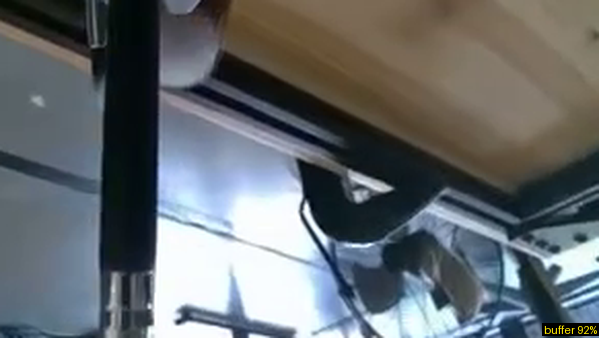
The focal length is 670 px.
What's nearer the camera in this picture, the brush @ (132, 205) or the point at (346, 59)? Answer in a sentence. Comparing the brush @ (132, 205) with the point at (346, 59), the nearer to the camera is the brush @ (132, 205).
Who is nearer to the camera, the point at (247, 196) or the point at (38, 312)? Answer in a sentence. In this photo, of the point at (247, 196) and the point at (38, 312), the one closer to the camera is the point at (247, 196).
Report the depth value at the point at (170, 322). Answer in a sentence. From where the picture was taken, the point at (170, 322) is about 3.02m away.
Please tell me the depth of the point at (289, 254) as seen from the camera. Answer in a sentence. From the lens, the point at (289, 254) is about 2.61m away.
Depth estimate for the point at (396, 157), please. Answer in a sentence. The distance from the camera to the point at (396, 157) is 0.40m.
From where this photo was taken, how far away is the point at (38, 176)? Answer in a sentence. From where the picture was taken, the point at (38, 176) is about 1.87m away.
